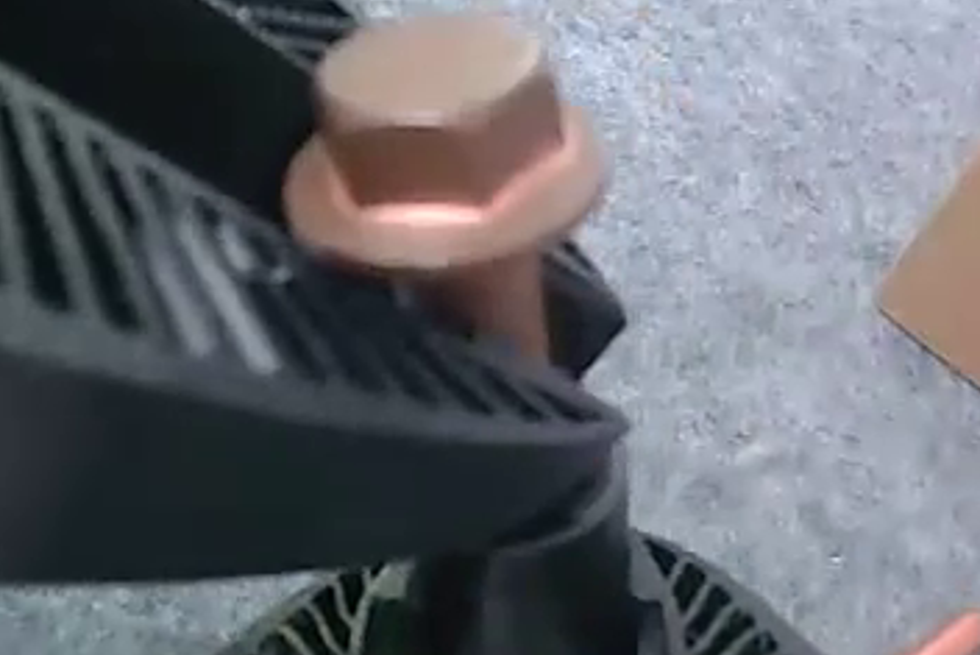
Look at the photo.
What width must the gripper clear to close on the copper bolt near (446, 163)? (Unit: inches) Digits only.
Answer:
0.7
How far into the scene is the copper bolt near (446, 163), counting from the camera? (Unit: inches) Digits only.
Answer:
3.1
